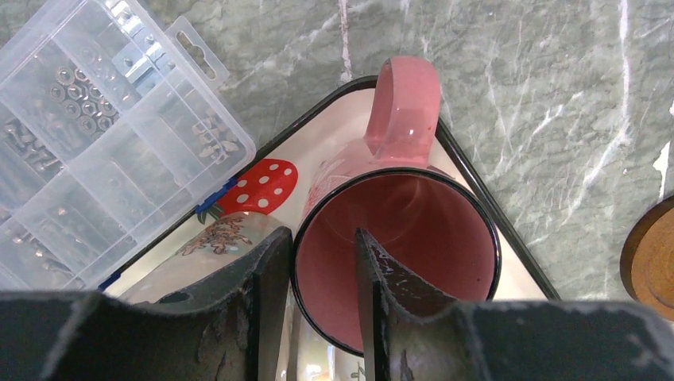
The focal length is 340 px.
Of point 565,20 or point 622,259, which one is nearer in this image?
point 565,20

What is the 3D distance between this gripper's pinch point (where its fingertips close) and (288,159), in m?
0.108

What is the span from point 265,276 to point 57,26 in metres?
0.205

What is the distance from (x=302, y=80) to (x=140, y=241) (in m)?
0.153

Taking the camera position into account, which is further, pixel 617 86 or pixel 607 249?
pixel 607 249

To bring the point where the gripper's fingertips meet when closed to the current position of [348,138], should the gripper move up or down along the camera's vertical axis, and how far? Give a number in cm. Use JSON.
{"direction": "up", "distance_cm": 5.5}

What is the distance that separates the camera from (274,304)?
0.360 ft

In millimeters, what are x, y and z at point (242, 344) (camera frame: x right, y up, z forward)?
(-20, -33, 75)

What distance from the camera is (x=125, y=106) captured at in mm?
203

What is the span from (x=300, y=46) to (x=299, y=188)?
0.322 ft

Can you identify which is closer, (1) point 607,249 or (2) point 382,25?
(2) point 382,25

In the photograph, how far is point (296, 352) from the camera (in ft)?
0.561

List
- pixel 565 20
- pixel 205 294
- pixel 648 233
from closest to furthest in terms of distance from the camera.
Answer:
pixel 205 294 → pixel 565 20 → pixel 648 233

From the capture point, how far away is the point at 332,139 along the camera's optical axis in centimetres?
24.2

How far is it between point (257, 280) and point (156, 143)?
0.158 metres

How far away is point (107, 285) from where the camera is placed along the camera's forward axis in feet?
0.796

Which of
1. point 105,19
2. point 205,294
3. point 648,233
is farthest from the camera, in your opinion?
point 648,233

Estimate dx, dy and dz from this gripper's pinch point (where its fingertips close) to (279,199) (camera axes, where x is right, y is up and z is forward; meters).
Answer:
(-0.036, 0.012, 0.106)

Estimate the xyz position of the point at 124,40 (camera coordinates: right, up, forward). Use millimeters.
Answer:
(-121, 87, 194)

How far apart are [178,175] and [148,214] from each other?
0.034m

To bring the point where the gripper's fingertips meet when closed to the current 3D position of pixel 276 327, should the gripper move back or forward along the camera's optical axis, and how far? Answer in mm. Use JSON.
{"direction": "back", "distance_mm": 37}

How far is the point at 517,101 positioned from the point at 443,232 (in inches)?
4.91

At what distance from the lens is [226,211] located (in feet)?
0.837

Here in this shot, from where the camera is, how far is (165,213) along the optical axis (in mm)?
218

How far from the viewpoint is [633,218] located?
0.855 feet

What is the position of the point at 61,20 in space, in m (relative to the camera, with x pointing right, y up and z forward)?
(-0.154, 0.097, 0.191)

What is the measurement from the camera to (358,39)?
9.02 inches
